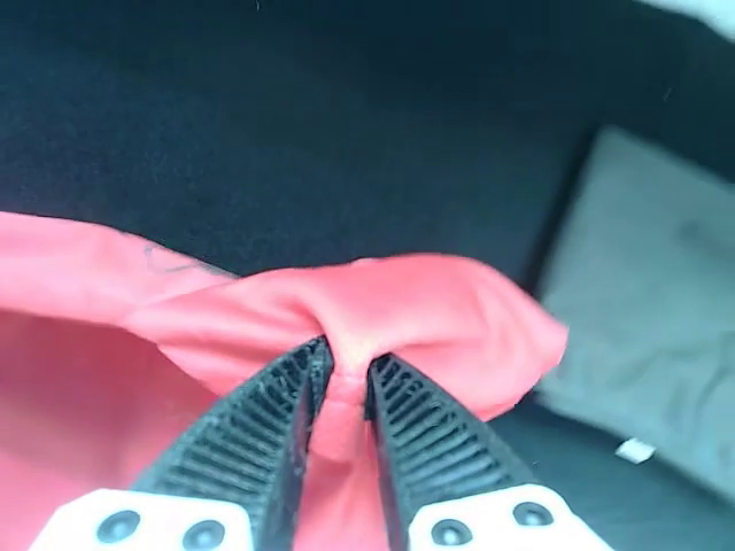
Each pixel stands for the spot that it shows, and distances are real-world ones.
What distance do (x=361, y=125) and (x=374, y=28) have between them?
0.06m

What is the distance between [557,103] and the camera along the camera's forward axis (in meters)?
0.30

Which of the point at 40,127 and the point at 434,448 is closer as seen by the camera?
the point at 434,448

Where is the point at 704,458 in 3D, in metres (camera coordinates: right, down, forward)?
(0.174, 0.097, 0.265)

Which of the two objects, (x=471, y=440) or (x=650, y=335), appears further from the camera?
(x=650, y=335)

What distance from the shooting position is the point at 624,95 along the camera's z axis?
305 mm

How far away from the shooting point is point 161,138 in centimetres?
28.6

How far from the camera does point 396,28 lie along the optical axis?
300 millimetres

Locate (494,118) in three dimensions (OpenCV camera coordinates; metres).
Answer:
(0.076, -0.086, 0.299)

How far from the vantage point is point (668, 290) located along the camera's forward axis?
27.3 centimetres

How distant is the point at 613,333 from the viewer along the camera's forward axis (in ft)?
0.86

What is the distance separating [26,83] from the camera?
0.933 ft

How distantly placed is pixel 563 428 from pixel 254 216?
20.4 centimetres

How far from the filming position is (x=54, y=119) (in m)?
0.28

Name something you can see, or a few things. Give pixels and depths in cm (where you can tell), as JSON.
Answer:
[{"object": "grey shirt", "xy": [655, 311], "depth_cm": 26.8}, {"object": "red shirt", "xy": [379, 311]}]

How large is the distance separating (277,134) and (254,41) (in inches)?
2.16

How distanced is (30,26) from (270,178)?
0.513 feet
